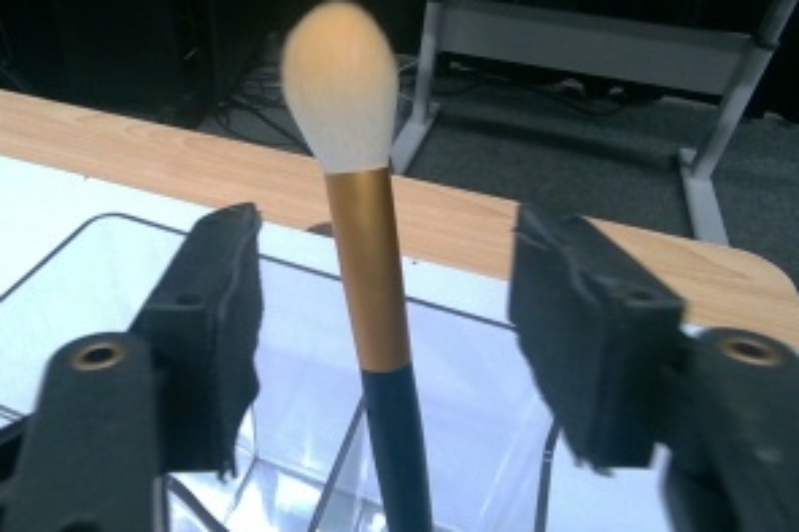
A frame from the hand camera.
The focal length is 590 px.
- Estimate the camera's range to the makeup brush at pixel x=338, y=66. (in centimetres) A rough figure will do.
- 12 cm
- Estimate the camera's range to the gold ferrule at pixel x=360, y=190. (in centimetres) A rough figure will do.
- 13 cm
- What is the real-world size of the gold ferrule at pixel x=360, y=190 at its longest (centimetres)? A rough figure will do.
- 4 cm
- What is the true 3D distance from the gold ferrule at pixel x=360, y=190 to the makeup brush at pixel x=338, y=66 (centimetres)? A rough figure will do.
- 3 cm
